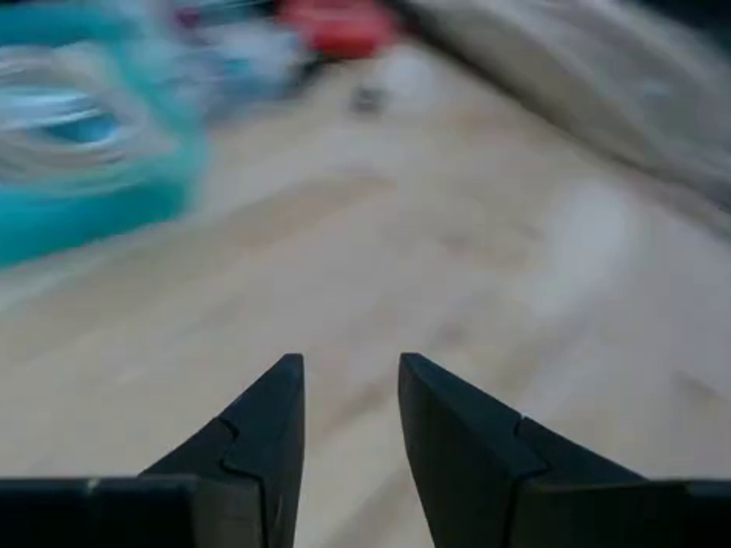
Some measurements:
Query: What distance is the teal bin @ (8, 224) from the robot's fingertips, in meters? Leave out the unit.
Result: 0.292
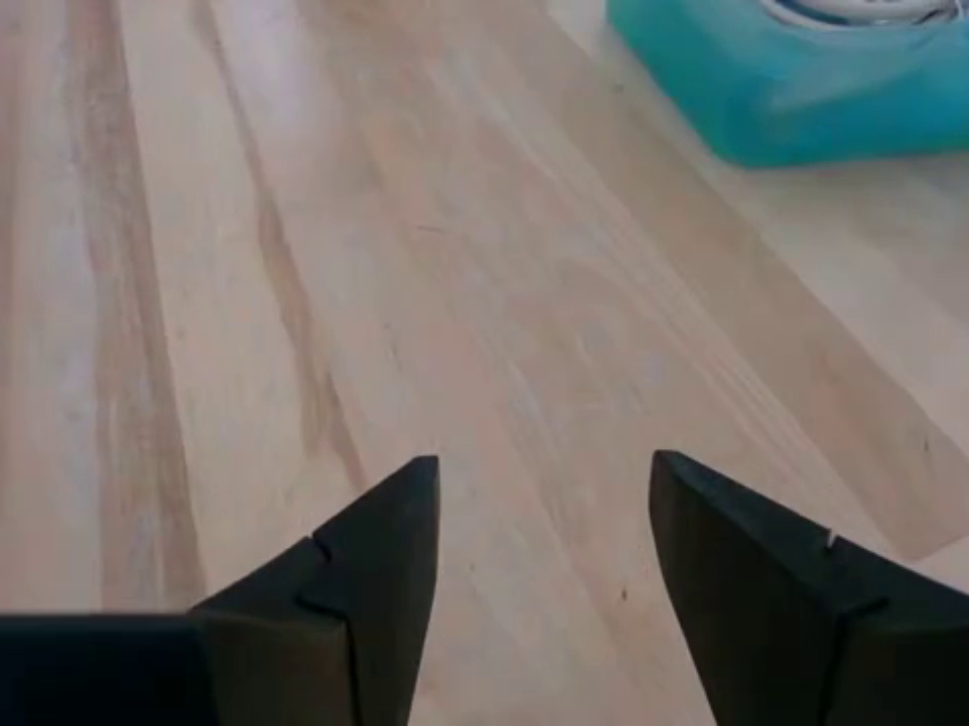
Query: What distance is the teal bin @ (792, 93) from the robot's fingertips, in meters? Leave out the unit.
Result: 0.258
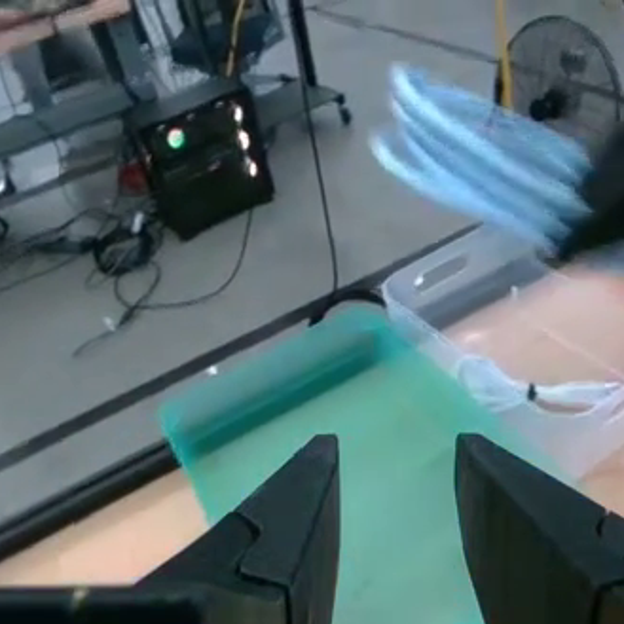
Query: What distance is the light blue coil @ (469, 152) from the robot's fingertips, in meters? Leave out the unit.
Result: 0.137
